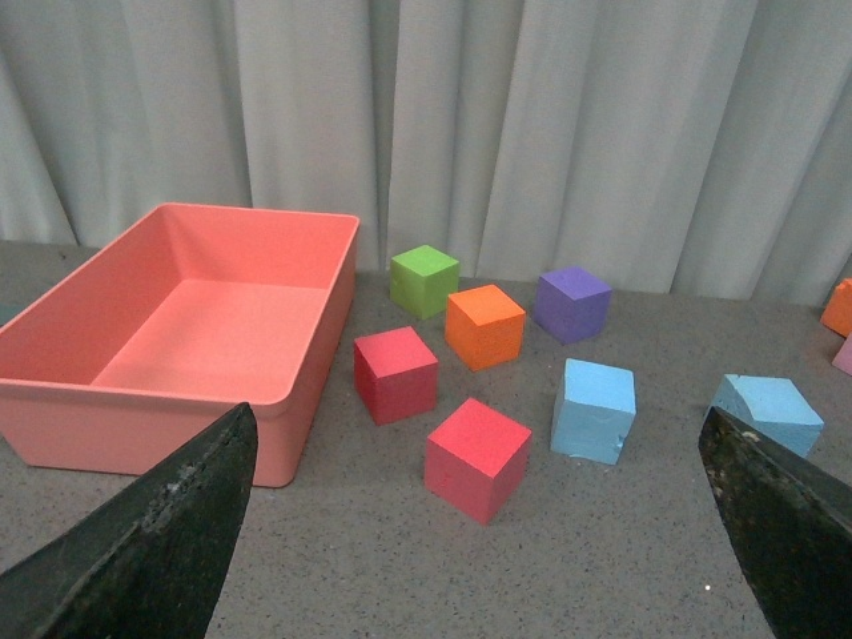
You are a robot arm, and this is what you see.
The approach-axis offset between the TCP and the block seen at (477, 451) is 8.5 inches.
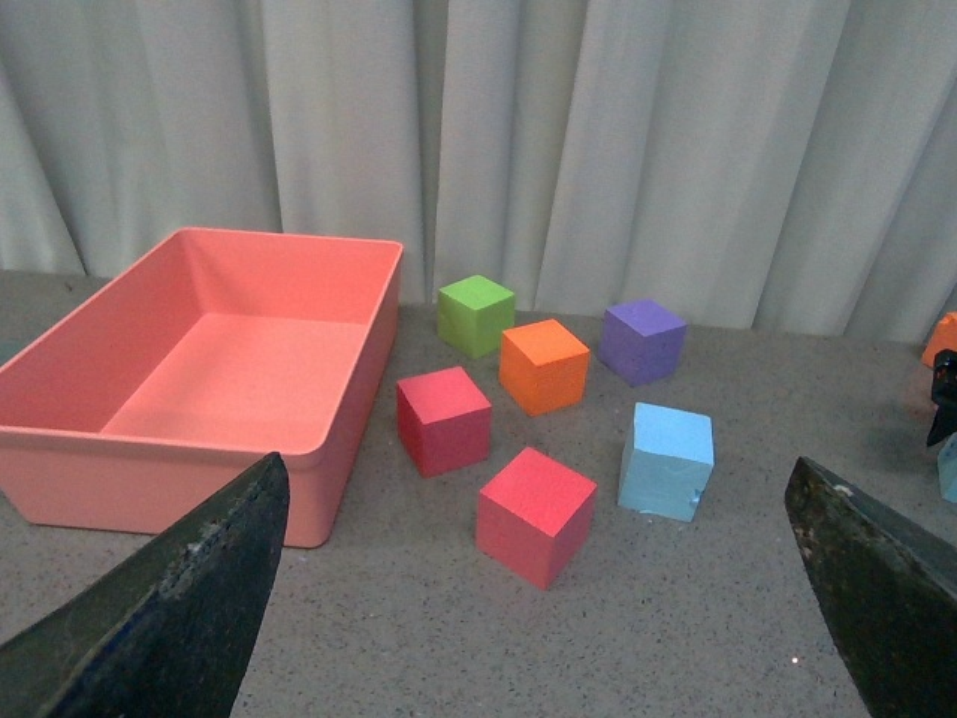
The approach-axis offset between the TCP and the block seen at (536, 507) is 8.5 inches.
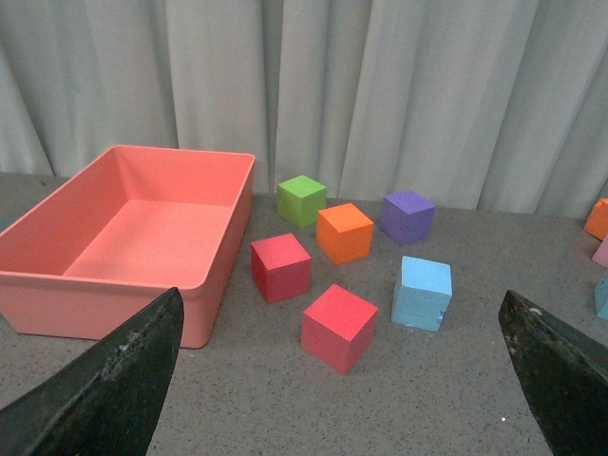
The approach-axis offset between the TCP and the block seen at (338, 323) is 8.5 inches.
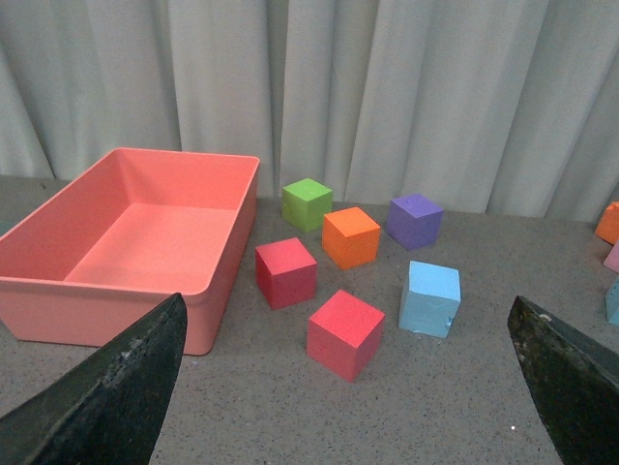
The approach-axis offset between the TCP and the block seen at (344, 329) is 8.4 inches.
